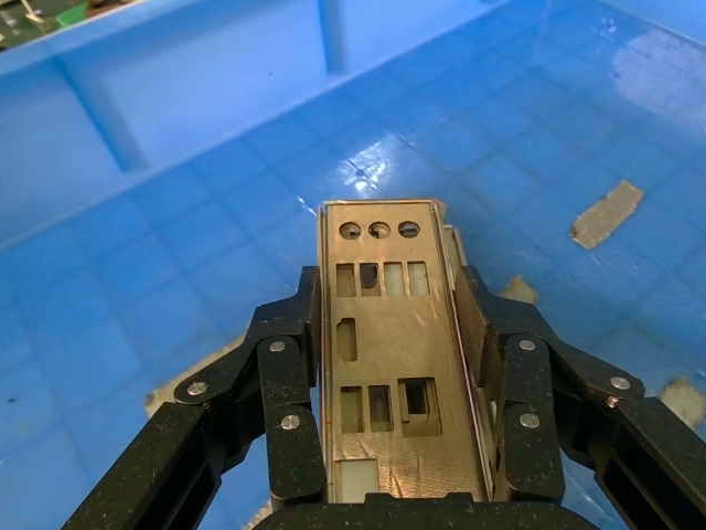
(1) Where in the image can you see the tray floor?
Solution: (108, 277)
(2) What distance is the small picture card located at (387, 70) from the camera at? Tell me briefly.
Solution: I can't find the small picture card in this picture.
